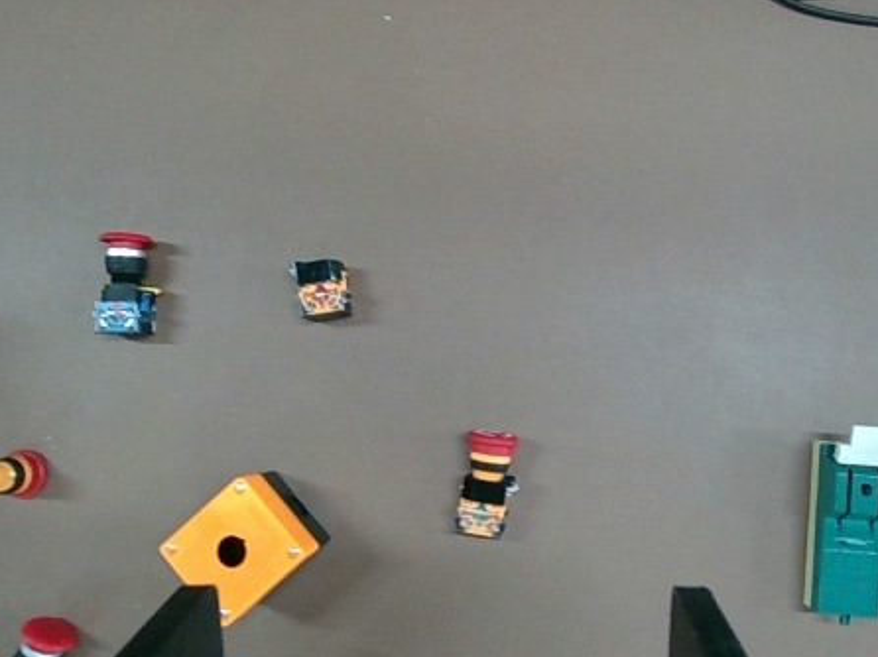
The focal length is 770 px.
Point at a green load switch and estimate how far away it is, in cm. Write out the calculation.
Location: (851, 475)
Edges: (845, 622), (857, 428)
Apparent size = sqrt((857 - 845)^2 + (622 - 428)^2) = 194 px
True size: about 13.8 cm
Distance = focal length * true size / apparent size = 770 * 13.8 / 194 = 54.8 cm
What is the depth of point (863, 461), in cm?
51.3
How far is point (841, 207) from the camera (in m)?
0.577
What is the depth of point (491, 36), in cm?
60.4
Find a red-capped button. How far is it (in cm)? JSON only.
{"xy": [52, 636], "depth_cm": 56.7}
